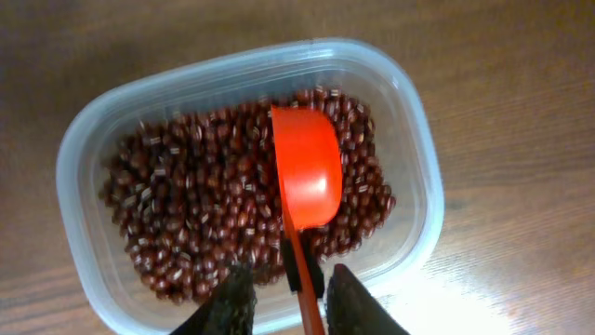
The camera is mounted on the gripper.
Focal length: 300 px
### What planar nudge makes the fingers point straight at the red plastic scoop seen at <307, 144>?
Right by 0.5 centimetres, then up by 2.4 centimetres.

